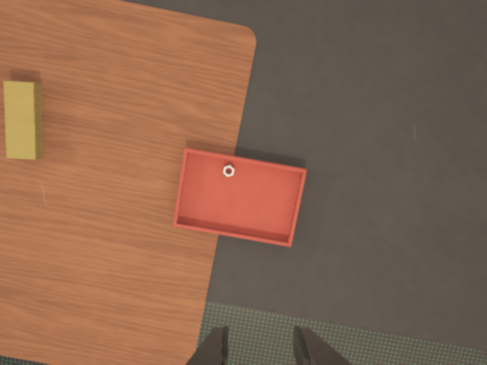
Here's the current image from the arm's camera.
lateral/vertical alignment correction for the surface at (479, 122)
a. 224 mm to the right, then 84 mm up
b. 224 mm to the left, then 84 mm down
c. 224 mm to the right, then 84 mm down
d. 224 mm to the left, then 84 mm up
Answer: a
How far ahead of the fingertips is the block, measured along the gripper's pointing direction?
a. 243 mm
b. 136 mm
Answer: a
Is the nut located on the left relative to the gripper in this image?
a. No
b. Yes
Answer: b
